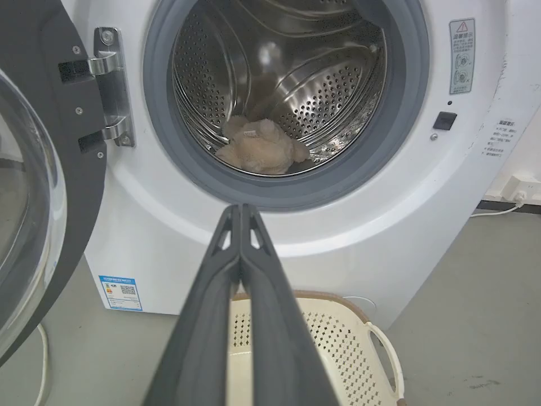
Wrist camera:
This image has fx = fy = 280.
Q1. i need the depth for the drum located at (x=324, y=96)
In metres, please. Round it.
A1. 0.70m from the camera.

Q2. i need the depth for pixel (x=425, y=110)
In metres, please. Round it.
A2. 0.35m from the camera.

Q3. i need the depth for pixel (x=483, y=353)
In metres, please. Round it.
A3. 0.63m from the camera.

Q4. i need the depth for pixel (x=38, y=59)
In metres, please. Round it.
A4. 0.21m from the camera.

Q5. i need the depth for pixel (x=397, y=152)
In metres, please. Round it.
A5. 0.38m from the camera.

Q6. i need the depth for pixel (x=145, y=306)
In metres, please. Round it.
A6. 0.54m from the camera.

